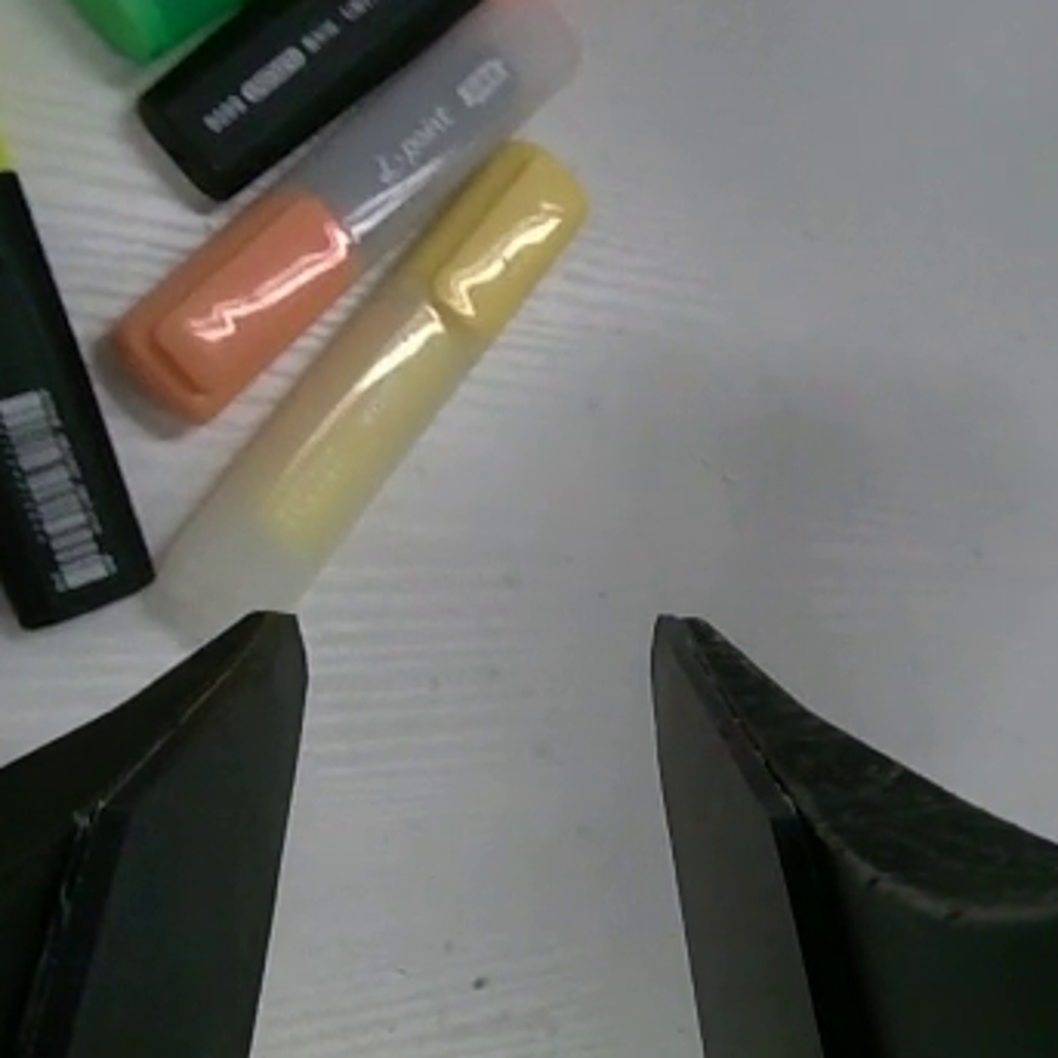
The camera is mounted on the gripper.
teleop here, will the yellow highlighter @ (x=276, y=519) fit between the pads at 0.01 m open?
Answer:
no
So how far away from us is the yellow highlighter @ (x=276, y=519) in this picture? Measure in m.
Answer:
0.215
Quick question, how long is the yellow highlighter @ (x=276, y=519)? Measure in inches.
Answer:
4.7
